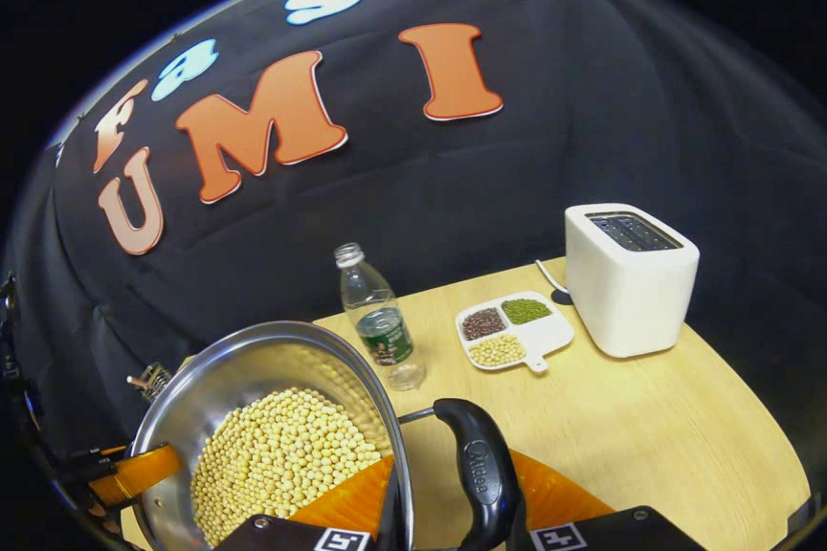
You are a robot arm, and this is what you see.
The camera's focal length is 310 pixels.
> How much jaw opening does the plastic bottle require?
0.054 m.
